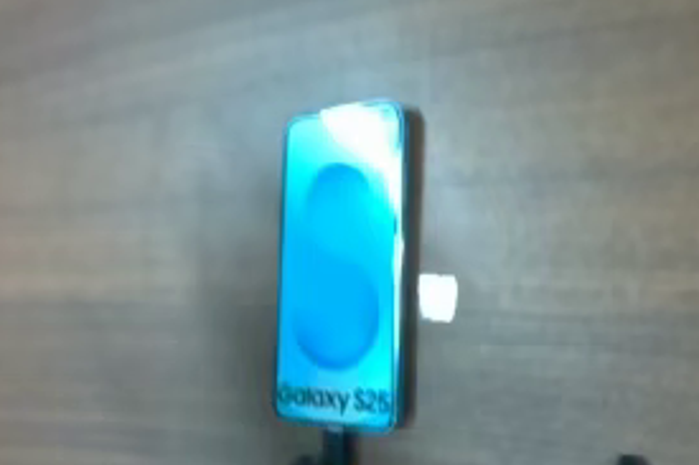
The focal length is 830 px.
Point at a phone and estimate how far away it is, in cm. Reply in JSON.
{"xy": [341, 379], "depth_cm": 36.7}
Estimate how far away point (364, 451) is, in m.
0.367
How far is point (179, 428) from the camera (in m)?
0.418
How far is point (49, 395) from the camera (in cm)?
46.6
